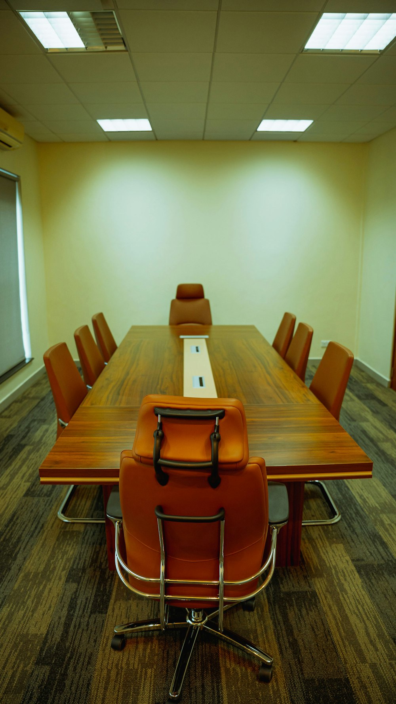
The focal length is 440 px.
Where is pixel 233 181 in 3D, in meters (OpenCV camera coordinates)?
(0.46, -2.19, 5.66)

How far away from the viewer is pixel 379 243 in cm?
535

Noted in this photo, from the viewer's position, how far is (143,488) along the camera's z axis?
1.32 meters

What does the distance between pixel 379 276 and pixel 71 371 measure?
4.08 metres

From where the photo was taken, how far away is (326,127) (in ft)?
15.9

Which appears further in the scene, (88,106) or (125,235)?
(125,235)

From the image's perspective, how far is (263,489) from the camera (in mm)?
1330

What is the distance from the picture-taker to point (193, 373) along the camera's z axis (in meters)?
2.93

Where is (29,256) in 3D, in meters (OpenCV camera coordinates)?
(-2.01, -1.14, 5.27)

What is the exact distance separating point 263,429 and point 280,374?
0.94m

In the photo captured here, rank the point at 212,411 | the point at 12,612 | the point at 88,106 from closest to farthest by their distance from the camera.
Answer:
the point at 212,411 < the point at 12,612 < the point at 88,106

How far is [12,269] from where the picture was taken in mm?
4793

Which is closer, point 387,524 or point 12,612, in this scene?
point 12,612

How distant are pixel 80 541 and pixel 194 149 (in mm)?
4798

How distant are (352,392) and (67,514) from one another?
340cm

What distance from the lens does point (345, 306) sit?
6.04 meters

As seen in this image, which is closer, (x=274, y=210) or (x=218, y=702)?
(x=218, y=702)

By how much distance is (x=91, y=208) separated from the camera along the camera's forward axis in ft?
18.7

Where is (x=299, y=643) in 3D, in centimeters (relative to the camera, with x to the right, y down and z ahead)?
(42, 121, 183)

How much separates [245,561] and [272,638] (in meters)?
0.67

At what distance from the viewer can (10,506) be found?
9.23 feet

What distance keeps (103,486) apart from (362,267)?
4.93 m

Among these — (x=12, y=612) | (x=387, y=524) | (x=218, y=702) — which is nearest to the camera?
(x=218, y=702)
